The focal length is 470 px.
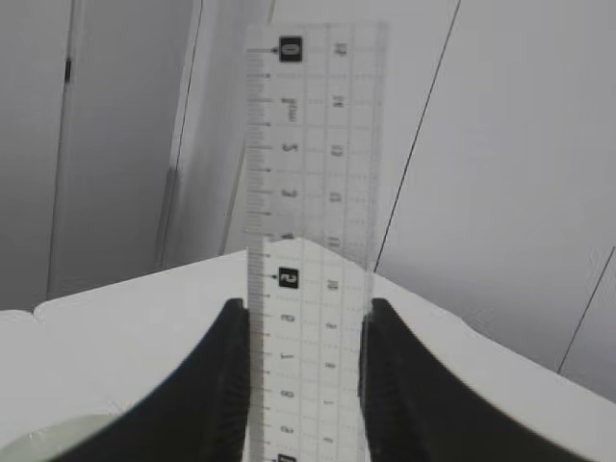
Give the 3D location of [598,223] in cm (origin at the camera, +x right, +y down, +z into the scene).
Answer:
(47.3, 1.8, 78.2)

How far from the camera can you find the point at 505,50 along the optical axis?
825 millimetres

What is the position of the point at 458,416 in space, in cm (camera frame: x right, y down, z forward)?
(2.2, 3.0, 6.9)

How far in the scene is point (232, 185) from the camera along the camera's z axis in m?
1.36

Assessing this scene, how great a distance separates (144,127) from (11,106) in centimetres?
36.8

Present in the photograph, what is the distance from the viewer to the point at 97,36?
110.6 centimetres

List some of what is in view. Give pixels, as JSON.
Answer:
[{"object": "clear plastic ruler", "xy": [313, 213]}]

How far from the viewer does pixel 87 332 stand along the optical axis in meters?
0.65

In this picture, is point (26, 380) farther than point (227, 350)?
Yes

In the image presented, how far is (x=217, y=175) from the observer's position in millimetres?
1401

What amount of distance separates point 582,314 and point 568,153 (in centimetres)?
27.3

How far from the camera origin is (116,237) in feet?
4.56

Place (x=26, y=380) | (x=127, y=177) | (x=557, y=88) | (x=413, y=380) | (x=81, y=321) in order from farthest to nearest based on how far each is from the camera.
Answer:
(x=127, y=177), (x=557, y=88), (x=81, y=321), (x=26, y=380), (x=413, y=380)

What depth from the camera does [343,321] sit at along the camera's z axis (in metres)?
0.11

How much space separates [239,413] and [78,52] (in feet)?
3.93

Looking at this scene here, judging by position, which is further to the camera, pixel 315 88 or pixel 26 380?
pixel 26 380

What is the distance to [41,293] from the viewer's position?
1.23 meters

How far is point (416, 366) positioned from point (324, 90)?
58 millimetres
